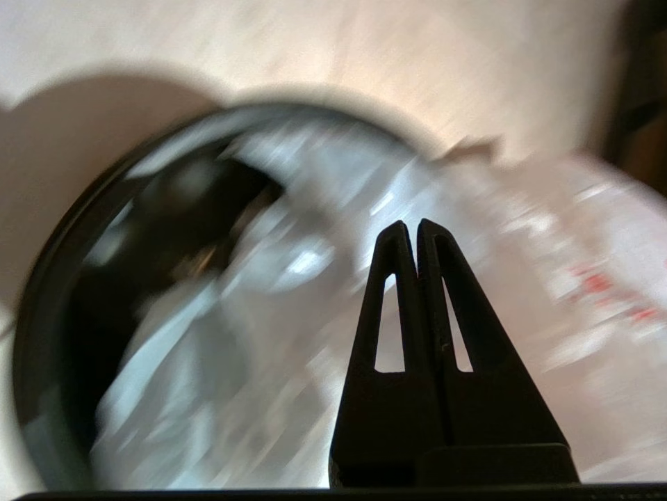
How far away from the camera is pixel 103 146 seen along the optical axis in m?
0.414

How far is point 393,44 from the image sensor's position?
522 mm

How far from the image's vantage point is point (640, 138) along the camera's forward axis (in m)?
0.825

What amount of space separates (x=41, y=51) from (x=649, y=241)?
1.776ft

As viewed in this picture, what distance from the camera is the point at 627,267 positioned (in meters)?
0.404

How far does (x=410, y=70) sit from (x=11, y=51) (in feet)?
1.262

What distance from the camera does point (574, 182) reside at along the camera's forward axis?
44.7 cm

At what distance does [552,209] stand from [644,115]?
47.5cm

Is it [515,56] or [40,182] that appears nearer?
[40,182]

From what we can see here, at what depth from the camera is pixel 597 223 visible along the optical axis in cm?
41.8

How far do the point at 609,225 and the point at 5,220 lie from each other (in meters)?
0.533

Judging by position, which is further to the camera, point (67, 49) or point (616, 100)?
point (616, 100)

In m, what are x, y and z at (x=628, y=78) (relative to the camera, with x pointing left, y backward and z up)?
(-0.517, -0.751, 0.301)

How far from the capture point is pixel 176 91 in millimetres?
428

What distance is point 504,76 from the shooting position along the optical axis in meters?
0.621

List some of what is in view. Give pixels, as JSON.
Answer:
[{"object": "bag-lined bin", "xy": [59, 291]}]

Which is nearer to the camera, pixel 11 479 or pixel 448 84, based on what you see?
pixel 11 479

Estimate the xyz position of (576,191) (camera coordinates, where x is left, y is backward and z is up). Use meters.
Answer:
(-0.247, -0.440, 0.060)
